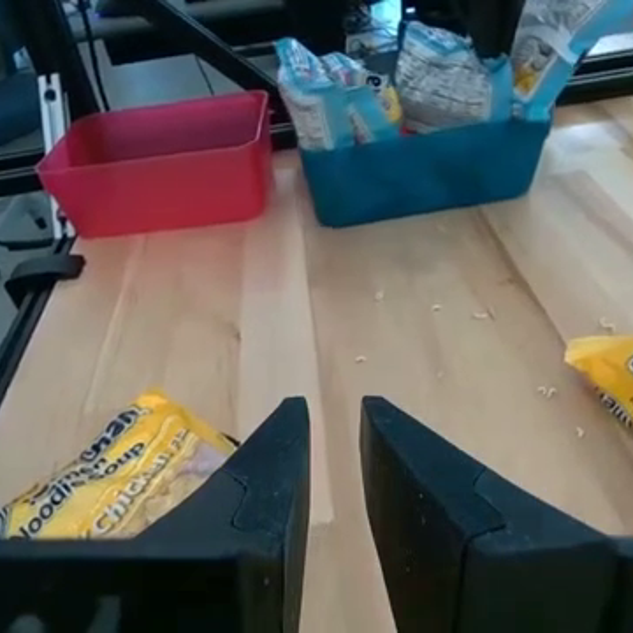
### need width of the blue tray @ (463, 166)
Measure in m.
about 0.058 m

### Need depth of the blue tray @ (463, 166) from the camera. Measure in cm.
about 42.9 cm

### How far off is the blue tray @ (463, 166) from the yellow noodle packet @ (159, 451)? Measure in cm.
about 31.0 cm

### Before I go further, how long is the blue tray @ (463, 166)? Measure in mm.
about 175 mm

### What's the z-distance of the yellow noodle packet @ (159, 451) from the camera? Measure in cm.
about 25.6 cm

